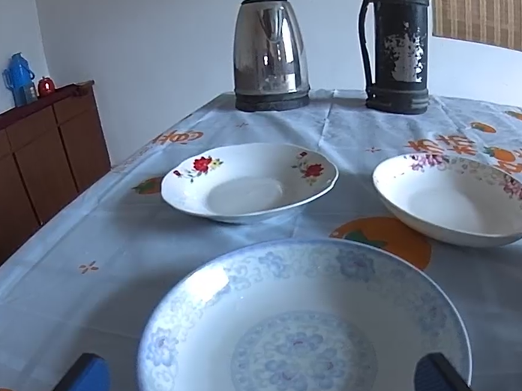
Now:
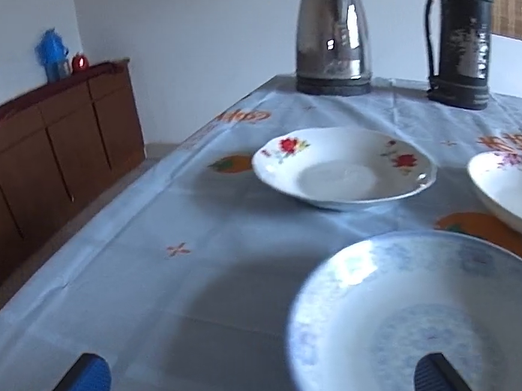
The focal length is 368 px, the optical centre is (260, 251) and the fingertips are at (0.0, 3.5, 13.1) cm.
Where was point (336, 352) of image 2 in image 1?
[197, 355]
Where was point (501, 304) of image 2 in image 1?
[381, 308]
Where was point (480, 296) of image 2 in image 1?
[359, 300]
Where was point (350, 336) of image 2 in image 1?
[215, 342]
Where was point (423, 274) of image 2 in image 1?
[299, 281]
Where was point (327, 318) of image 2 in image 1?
[192, 324]
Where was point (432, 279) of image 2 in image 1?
[309, 286]
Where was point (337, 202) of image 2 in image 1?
[236, 216]
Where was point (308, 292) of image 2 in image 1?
[171, 301]
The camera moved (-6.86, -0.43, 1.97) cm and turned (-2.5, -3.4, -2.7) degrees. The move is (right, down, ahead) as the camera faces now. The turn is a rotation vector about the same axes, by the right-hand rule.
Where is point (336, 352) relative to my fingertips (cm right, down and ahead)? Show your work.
Same point in image 1: (197, 355)
Lens distortion: small
Corrected for the turn = (197, 355) rotated by (2.5, 3.4, 2.7) degrees = (215, 335)
Shift in x = 215 - 336 = -121 px
Pixels from centre = 215 - 260 = -45 px
Depth = (focal length * move right - pixels from centre * move ahead) / shift = (368 * (-6.86) - (-45) * 1.97) / (-121) = (-2524.48 - (-88.65)) / (-121) = -2435.83 / (-121) = 20.1 cm
Right of the camera ≈ 4.4 cm
Down from the camera ≈ 5.7 cm
From the fingertips = (right, down, depth) - fingertips = (4.4, 5.7, 20.1) - (0.0, 3.5, 13.1) = (4.4, 2.2, 7.0) cm
Would closing now pinch that exact spot? no
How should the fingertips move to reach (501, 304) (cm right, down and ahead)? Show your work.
Same point in image 1: (381, 308)
Lens distortion: too large to triangulate
Depth by eye ≈ 20.1 cm
Right of the camera ≈ 15.8 cm
Down from the camera ≈ 3.5 cm
From the fingertips = (right, down, depth) - fingertips = (15.8, 3.5, 20.1) - (0.0, 3.5, 13.1) = (15.8, 0.0, 7.0) cm
Would closing now pinch that exact spot? no
